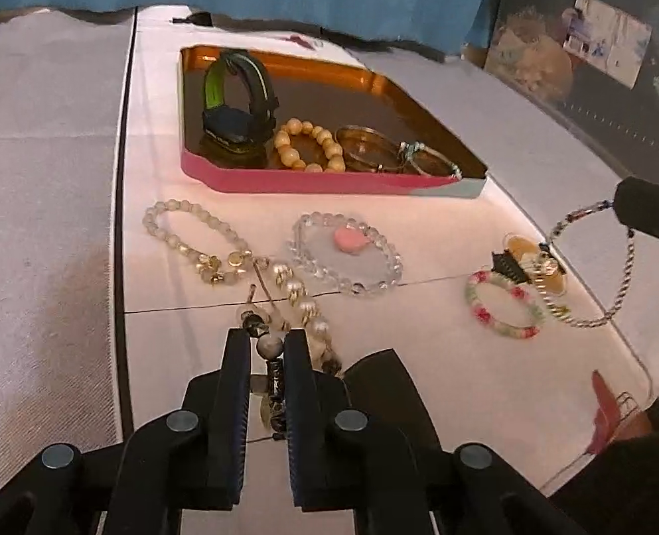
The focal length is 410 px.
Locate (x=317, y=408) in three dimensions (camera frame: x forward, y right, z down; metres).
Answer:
(0.088, -0.002, 0.032)

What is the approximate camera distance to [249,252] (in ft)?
0.691

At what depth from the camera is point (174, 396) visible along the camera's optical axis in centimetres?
14.5

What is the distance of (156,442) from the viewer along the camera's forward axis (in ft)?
0.231

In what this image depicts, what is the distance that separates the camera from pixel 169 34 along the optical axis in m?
0.463

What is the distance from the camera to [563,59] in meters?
0.573

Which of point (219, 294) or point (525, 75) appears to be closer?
point (219, 294)

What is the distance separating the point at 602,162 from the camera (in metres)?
0.533

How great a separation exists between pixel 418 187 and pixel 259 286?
0.153 metres

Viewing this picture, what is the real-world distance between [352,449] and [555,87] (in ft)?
2.512

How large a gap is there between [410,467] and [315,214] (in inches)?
7.38

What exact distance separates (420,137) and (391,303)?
23.8 cm

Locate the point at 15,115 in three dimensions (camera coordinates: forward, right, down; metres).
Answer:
(0.244, -0.254, -0.123)

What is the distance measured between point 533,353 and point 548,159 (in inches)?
13.85

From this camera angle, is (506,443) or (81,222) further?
(81,222)

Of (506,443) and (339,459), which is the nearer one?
(339,459)

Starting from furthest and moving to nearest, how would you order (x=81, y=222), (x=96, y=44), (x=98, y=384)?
(x=96, y=44)
(x=81, y=222)
(x=98, y=384)

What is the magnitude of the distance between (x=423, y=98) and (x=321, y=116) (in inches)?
8.04

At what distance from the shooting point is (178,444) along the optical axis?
0.233 feet

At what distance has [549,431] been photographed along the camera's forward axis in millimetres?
180

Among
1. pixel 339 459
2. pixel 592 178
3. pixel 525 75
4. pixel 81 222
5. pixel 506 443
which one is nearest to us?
pixel 339 459

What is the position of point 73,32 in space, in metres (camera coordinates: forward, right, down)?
(0.407, -0.340, -0.322)

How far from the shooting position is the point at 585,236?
1.145ft
